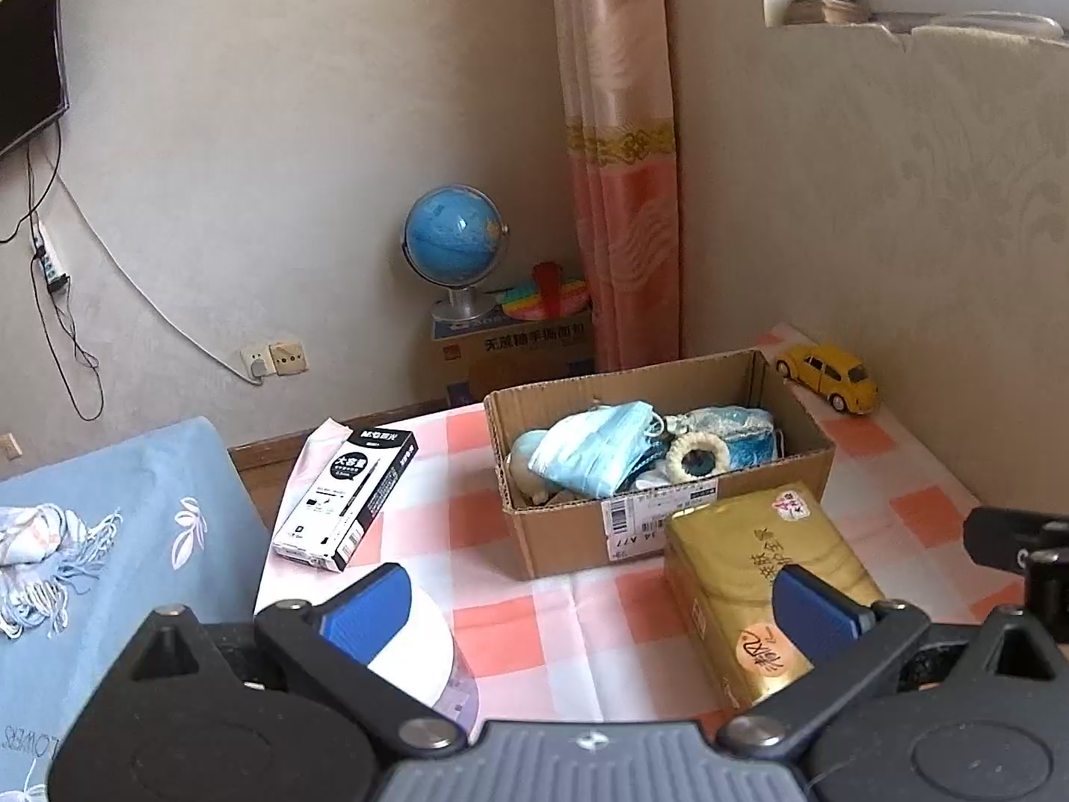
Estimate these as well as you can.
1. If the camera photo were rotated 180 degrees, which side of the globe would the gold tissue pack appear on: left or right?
Left
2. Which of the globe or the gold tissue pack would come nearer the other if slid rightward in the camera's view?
The globe
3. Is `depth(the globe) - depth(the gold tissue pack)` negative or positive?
Positive
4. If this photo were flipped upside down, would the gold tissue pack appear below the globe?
No
